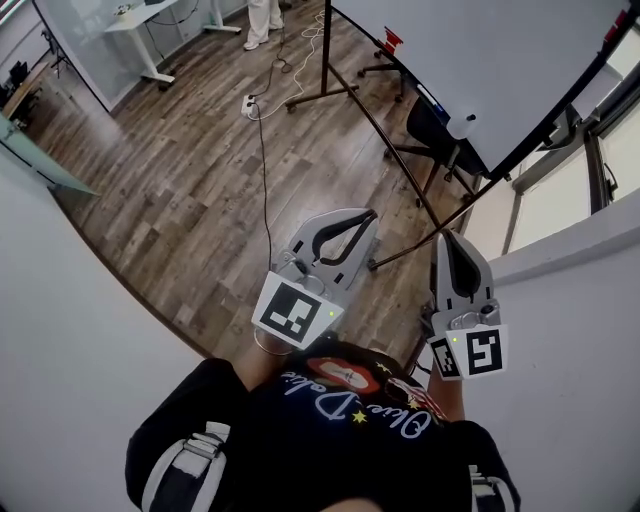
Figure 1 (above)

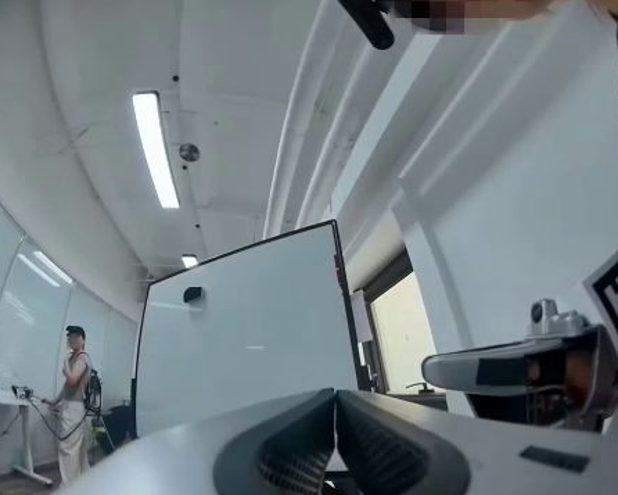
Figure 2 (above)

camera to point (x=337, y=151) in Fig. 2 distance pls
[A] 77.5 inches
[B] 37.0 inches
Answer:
[B]
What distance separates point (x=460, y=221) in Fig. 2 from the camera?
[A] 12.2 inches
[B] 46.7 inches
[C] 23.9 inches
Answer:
[C]
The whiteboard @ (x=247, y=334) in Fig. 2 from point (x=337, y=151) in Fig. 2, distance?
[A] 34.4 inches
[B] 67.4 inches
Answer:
[A]
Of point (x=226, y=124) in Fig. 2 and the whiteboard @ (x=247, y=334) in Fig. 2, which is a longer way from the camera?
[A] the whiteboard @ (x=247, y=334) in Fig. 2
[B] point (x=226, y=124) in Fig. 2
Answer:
[B]
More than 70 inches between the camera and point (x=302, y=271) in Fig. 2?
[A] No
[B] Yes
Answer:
[A]
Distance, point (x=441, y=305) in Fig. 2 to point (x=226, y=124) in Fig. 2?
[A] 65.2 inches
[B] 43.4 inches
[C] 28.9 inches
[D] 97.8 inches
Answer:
[D]
